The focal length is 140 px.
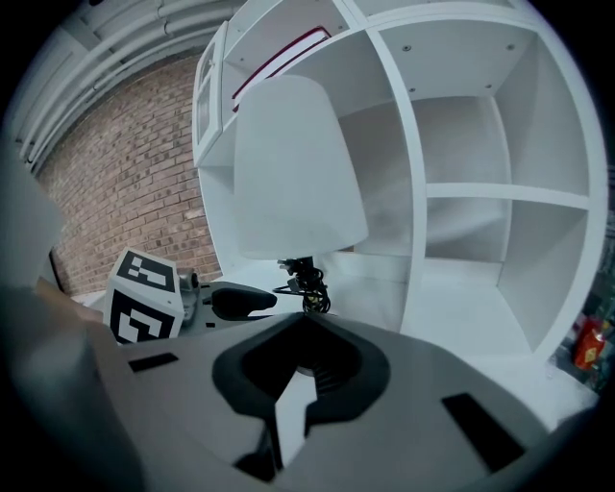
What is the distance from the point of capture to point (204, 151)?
38.7 centimetres

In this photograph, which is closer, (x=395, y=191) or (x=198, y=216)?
(x=395, y=191)

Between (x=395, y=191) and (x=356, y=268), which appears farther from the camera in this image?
(x=395, y=191)

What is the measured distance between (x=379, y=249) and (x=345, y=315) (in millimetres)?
622

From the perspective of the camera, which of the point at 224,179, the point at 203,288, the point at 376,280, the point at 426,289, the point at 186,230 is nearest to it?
the point at 203,288

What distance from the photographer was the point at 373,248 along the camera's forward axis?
84.2cm

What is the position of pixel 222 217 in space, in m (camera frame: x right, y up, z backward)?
(-0.390, 0.119, -0.596)

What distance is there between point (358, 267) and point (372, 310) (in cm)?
16.3

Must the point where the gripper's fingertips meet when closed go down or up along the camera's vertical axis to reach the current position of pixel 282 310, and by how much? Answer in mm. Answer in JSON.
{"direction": "down", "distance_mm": 119}

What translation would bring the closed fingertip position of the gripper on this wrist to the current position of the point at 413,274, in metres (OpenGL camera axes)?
(0.140, 0.014, -0.052)

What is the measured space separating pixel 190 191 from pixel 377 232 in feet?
3.687

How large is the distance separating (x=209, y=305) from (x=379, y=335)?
0.554 feet

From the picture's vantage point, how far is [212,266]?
817mm

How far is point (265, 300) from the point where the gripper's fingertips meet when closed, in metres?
0.113

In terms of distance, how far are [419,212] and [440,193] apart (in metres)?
0.031

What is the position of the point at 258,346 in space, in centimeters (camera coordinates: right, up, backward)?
(-2.5, -5.1, -6.2)

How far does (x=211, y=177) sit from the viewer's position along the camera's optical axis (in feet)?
1.767

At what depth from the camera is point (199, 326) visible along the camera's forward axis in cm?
10.5

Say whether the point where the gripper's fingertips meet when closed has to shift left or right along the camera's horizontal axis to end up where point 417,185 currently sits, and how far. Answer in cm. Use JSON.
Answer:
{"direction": "right", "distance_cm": 12.5}

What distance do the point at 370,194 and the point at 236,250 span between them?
77.3cm

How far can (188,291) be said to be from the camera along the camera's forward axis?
124mm

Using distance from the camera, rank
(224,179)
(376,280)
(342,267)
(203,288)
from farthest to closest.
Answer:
(224,179) → (342,267) → (376,280) → (203,288)

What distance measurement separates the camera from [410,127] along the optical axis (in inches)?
4.37

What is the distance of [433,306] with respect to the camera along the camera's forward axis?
9.64 inches

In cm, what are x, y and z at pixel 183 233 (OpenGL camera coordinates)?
(-76.7, 6.6, -72.5)

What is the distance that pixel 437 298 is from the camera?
0.258m

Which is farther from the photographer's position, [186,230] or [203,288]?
[186,230]
